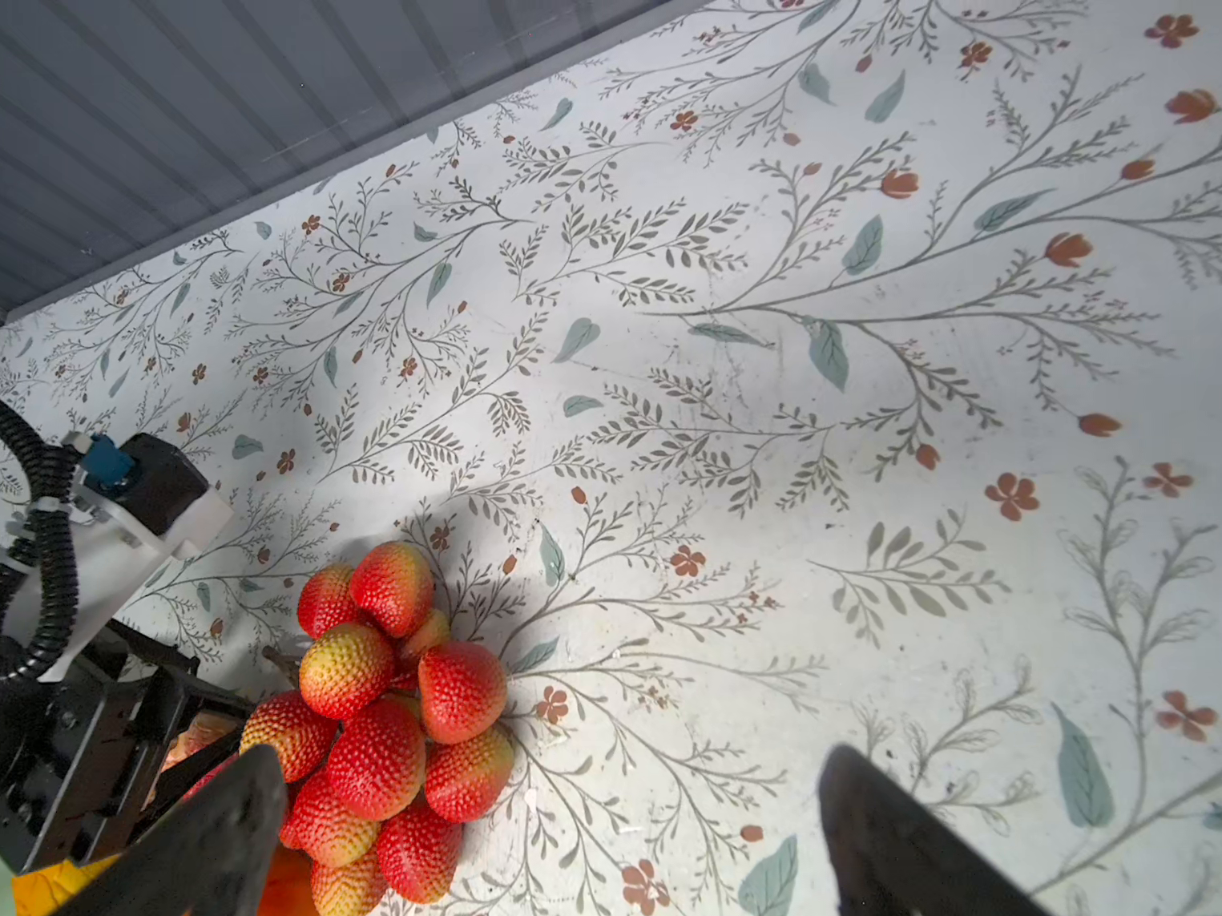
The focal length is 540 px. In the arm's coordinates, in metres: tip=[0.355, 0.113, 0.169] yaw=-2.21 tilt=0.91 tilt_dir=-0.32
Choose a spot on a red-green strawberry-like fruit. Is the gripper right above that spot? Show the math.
Red-green strawberry-like fruit: at (461, 672)
Going straight down, the gripper lands at: (690, 730)
Error right in the image ≈ -0.085 m
Error up in the image ≈ 0.023 m
Image right, in the arm's axes = (cos(yaw), sin(yaw)) = (cos(-2.21), sin(-2.21)) = (-0.597, -0.803)
Image up, in the arm's axes = (-sin(yaw), cos(yaw)) = (0.803, -0.597)
Move = error right × image right + error up × image up = -0.085 × (-0.597, -0.803) + 0.023 × (0.803, -0.597) = (0.069, 0.055) m
Goal = tip + move = (0.355, 0.113) + (0.069, 0.055) = (0.424, 0.168) m
Distance to move = √(0.069² + 0.055²) = 0.088 m
Lined up (within 0.02 m)? 0.088 ≥ 0.02, so no
